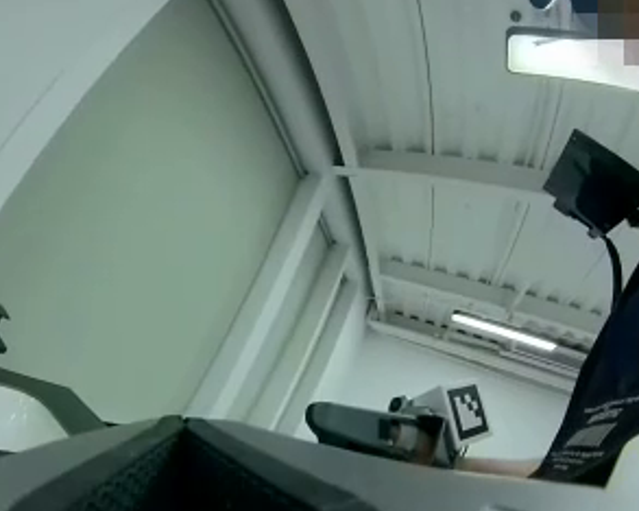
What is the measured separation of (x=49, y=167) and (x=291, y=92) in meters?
1.49

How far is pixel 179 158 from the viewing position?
1.35m

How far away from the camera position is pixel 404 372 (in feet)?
16.22

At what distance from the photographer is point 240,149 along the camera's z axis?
1.78 m

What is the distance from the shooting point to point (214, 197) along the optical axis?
5.373 ft

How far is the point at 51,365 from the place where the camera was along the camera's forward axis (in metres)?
0.90

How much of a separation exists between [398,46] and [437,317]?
13.014ft

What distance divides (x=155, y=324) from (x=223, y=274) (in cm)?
54.1

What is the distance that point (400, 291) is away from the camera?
15.224 ft

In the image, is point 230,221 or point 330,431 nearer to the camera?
point 330,431

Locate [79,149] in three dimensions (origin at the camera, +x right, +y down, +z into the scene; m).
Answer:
(-0.780, -0.382, 0.882)

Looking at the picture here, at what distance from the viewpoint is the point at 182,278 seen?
1514 millimetres

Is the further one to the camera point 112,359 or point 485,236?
point 485,236

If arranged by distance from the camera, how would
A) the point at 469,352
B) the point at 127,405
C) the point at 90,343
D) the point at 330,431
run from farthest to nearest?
the point at 469,352
the point at 127,405
the point at 90,343
the point at 330,431

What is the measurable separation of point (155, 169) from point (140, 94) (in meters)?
0.31

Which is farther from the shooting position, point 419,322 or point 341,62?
point 419,322

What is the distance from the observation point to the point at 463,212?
2.89 metres

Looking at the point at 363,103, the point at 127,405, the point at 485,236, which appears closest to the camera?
the point at 127,405

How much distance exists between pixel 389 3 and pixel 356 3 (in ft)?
0.56

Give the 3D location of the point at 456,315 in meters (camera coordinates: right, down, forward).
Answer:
(1.584, 0.658, 3.943)

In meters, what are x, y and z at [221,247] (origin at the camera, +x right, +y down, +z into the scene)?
(-0.531, -0.044, 1.778)

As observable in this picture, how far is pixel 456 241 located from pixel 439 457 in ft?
10.45

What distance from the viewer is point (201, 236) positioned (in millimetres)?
1594
